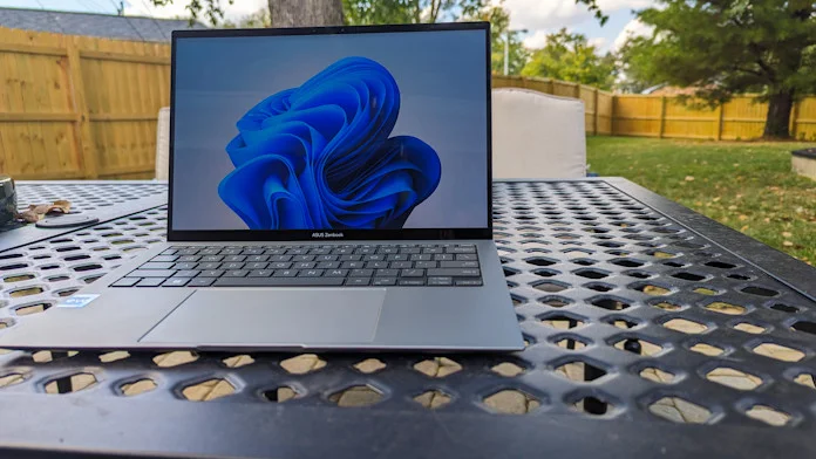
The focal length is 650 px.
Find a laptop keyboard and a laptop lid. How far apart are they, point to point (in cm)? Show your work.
Laptop keyboard: pixel (312, 268), depth ≈ 51.6 cm
Laptop lid: pixel (332, 132), depth ≈ 60.9 cm
Offset in the image plane ≈ 12.2 cm
Depth offset = 60.9 - 51.6 = 9.3 cm
Total distance = √(offset in the image plane² + depth offset²) = √(12.2² + 9.3²) = 15.3 cm
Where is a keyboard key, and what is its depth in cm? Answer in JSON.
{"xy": [279, 281], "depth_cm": 49.0}
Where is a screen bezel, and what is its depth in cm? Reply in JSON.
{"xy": [328, 231], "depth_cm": 60.8}
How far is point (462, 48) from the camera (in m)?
0.637
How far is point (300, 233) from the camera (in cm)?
61.0
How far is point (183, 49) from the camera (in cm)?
64.0
